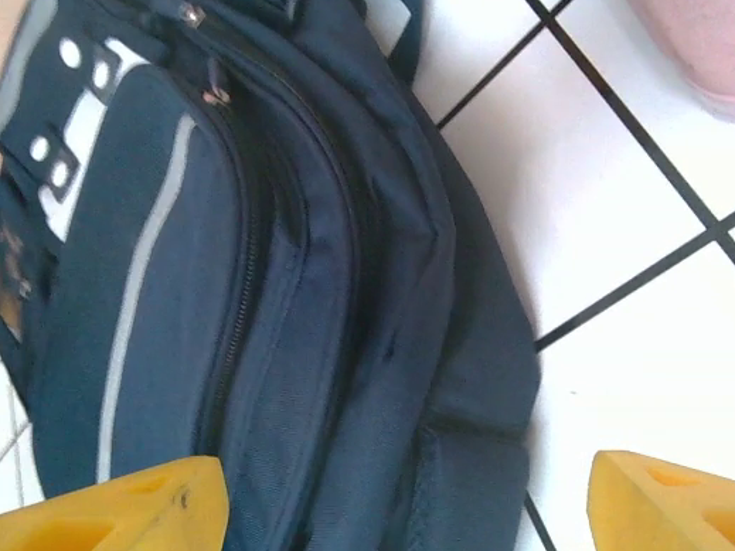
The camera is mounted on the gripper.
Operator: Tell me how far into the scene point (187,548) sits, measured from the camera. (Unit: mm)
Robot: Roughly 81 millimetres from the viewpoint.
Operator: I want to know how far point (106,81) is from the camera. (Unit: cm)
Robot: Approximately 30.1 centimetres.
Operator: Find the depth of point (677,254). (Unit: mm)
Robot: The depth is 166 millimetres.
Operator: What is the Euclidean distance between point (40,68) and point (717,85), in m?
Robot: My estimate is 0.377 metres.
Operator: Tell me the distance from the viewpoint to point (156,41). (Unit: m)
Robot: About 0.274 metres.
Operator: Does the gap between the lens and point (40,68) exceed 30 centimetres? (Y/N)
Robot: Y
